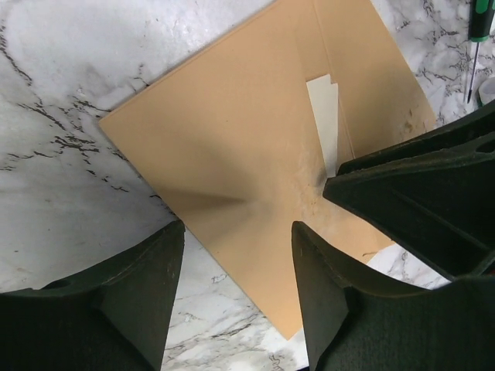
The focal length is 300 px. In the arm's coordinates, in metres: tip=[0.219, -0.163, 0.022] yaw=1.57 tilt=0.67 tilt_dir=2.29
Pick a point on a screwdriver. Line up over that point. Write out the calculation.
Screwdriver: pixel (482, 32)
Where the gripper would land: (223, 214)
Error right in the picture ≈ 0.196 m
Error up in the picture ≈ 0.088 m
Picture right, in the arm's axes = (cos(yaw), sin(yaw)) = (cos(1.57), sin(1.57)) = (0.001, 1.000)
Picture up, in the arm's axes = (-sin(yaw), cos(yaw)) = (-1.000, 0.001)
Move = error right × picture right + error up × picture up = 0.196 × (0.001, 1.000) + 0.088 × (-1.000, 0.001) = (-0.088, 0.196) m
Goal = tip + move = (0.219, -0.163) + (-0.088, 0.196) = (0.131, 0.033) m
Distance to move = √((-0.088)² + 0.196²) = 0.215 m
Lined up before moving (within 0.02 m)? 0.215 ≥ 0.02, so no
